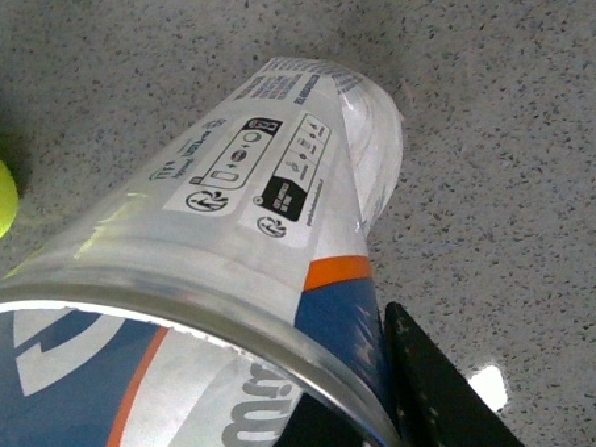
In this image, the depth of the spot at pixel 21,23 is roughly 299 millimeters.
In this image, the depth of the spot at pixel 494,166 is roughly 250 millimeters.
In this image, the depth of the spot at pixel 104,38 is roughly 288 millimeters.
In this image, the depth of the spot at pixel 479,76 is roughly 242 millimeters.
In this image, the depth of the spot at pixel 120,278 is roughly 66 millimeters.
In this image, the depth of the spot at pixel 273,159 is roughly 97 millimeters.
